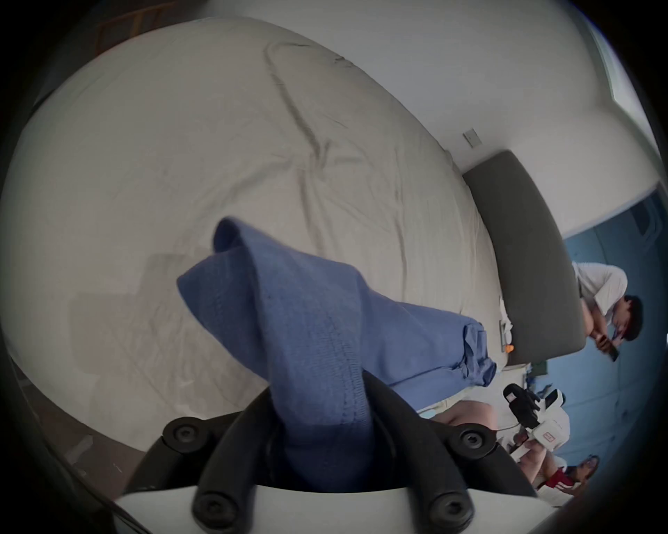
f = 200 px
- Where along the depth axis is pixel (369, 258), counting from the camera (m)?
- Approximately 0.266m.
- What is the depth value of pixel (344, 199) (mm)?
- Approximately 272mm.
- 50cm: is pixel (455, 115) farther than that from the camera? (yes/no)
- Yes.
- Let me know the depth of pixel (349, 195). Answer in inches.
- Approximately 11.1in.
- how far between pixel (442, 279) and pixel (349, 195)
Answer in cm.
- Approximately 26.4cm.
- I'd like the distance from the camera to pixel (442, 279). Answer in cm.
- Approximately 38.1cm.
